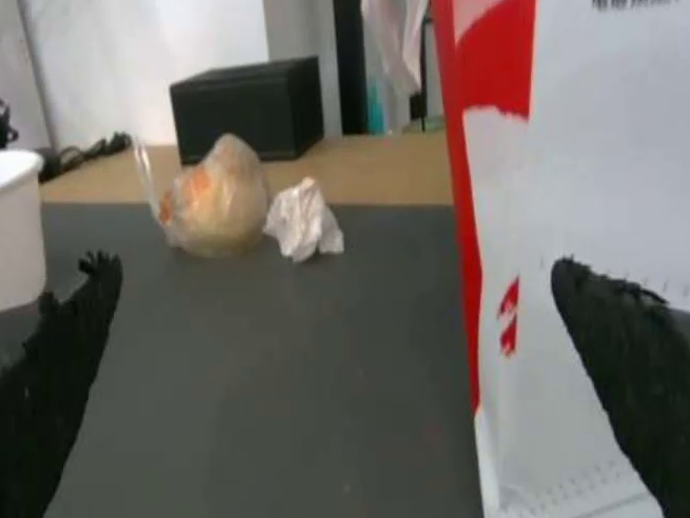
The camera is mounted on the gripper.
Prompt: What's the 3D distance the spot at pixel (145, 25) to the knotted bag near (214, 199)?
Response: 56.7 centimetres

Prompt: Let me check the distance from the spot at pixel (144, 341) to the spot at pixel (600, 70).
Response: 31.9 centimetres

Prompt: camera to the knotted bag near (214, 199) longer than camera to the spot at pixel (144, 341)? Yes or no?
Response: yes

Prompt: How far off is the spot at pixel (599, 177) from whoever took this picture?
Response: 16.5 centimetres

